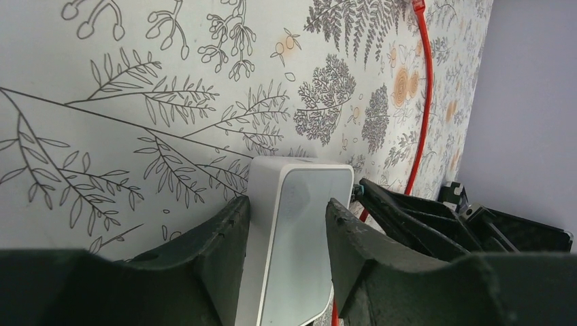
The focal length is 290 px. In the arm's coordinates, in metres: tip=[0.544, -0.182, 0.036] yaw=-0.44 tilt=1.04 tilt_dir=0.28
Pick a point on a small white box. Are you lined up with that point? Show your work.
Small white box: at (295, 183)
Going straight down, the gripper lands at: (285, 202)
Error right in the image ≈ 0.003 m
Error up in the image ≈ 0.010 m
Image right, in the arm's axes = (cos(yaw), sin(yaw)) = (cos(-0.44), sin(-0.44)) = (0.905, -0.426)
Image up, in the arm's axes = (-sin(yaw), cos(yaw)) = (0.426, 0.905)
Move = error right · image right + error up · image up = 0.003 · (0.905, -0.426) + 0.010 · (0.426, 0.905) = (0.007, 0.008) m
New position = tip + move = (0.544, -0.182) + (0.007, 0.008) = (0.551, -0.174) m
Distance to move = √(0.007² + 0.008²) = 0.011 m
Lined up (within 0.02 m)? 0.011 < 0.02, so yes
